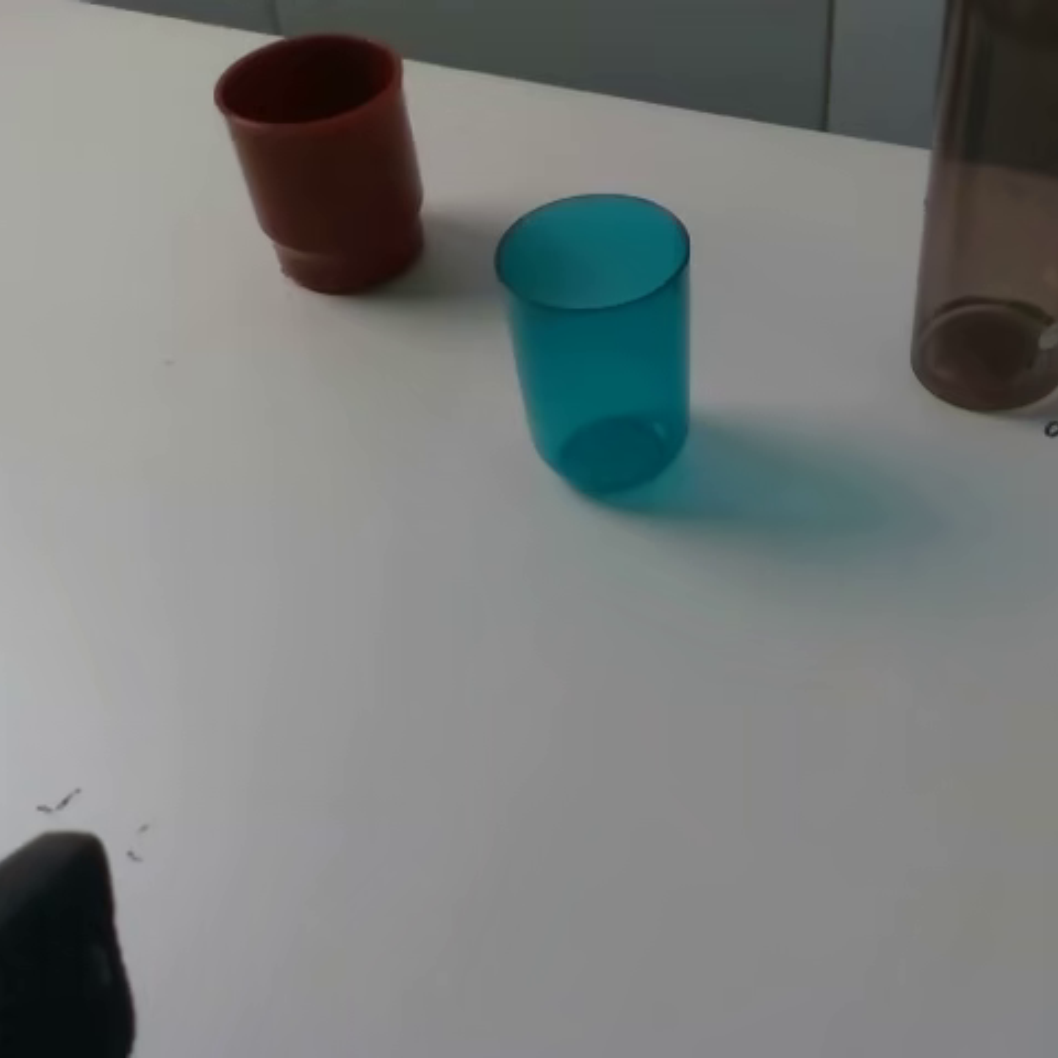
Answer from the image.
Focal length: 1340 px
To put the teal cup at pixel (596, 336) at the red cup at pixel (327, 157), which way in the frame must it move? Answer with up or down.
up
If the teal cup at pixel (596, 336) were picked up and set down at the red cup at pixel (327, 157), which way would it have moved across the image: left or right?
left
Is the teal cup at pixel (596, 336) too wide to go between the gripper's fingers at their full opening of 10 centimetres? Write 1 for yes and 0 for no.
0
